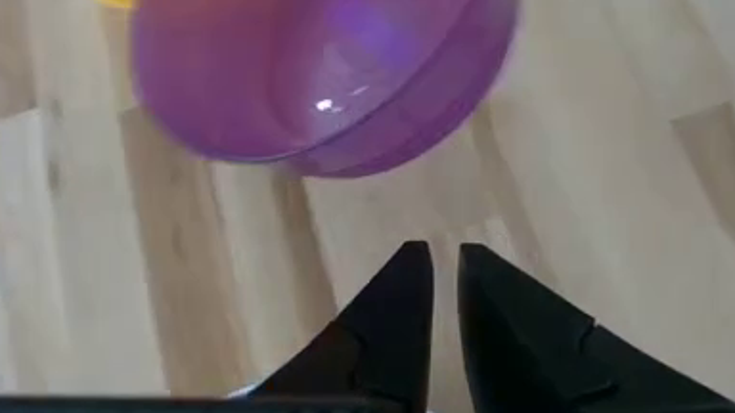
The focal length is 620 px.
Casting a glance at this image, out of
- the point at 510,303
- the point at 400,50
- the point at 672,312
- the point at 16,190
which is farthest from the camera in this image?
the point at 16,190

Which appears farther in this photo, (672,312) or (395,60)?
(672,312)

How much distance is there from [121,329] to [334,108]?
7.35 inches

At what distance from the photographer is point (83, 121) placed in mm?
345

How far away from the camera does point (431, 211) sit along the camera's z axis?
305 millimetres

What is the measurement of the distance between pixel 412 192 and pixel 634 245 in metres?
0.108

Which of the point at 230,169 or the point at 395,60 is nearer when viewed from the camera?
the point at 395,60

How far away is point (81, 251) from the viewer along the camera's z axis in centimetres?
32.4

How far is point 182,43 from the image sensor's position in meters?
0.197

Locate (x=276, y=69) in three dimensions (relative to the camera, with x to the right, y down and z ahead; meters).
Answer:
(-0.030, -0.045, 0.204)

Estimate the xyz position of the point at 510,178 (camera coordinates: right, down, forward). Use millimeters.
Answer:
(71, -14, 304)

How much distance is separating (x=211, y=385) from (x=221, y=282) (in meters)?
0.048

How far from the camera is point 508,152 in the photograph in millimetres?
308

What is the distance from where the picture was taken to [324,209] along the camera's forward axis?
0.313m

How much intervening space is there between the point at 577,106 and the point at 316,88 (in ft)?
0.550

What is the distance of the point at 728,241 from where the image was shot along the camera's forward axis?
0.282 metres

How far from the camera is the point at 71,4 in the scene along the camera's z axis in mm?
366

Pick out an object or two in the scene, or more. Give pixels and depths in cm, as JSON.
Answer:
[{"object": "purple bowl", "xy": [328, 6], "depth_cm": 20.1}]
